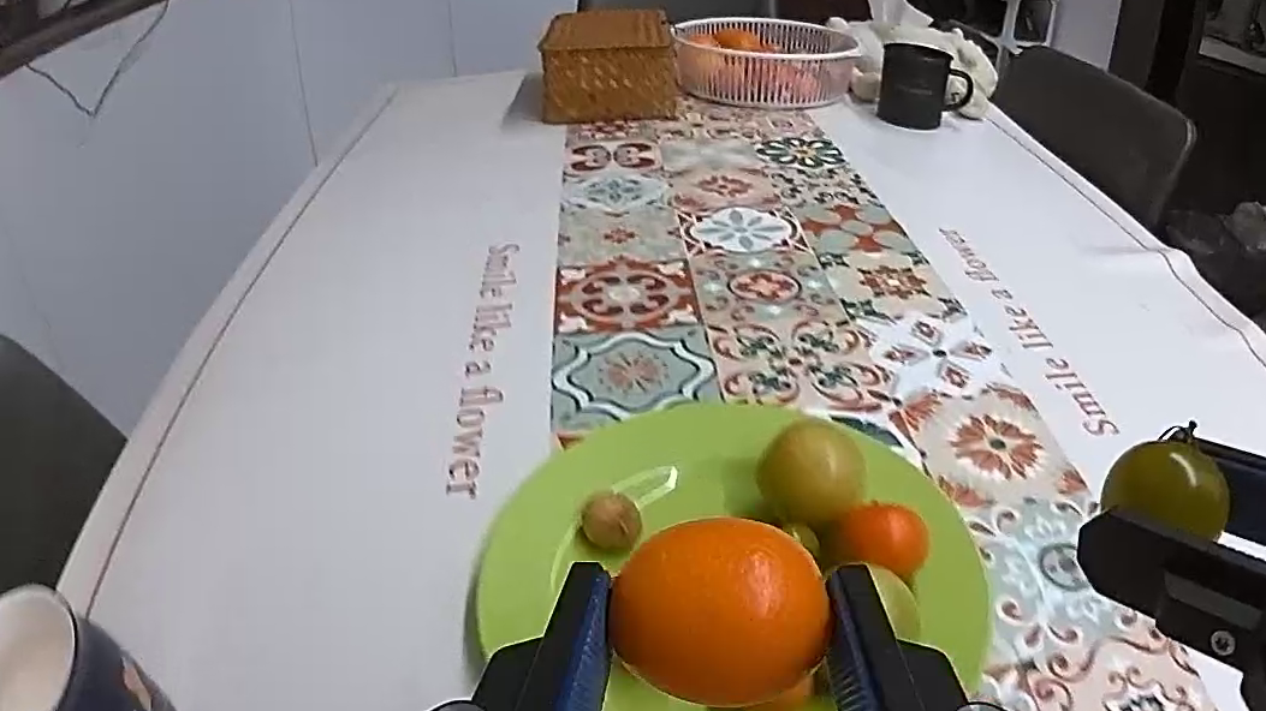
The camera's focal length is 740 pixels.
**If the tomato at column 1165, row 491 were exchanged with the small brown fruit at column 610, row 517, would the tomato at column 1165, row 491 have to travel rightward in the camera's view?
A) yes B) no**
B

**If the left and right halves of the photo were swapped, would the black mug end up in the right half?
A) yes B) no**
B

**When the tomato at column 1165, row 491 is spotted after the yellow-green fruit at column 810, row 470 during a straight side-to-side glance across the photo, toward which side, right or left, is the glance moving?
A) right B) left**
A

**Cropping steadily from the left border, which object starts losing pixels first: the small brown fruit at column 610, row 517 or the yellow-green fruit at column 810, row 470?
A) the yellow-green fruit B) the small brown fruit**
B

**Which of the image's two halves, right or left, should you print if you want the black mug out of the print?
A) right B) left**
B

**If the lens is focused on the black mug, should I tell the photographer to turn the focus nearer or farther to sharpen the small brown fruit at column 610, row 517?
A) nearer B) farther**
A

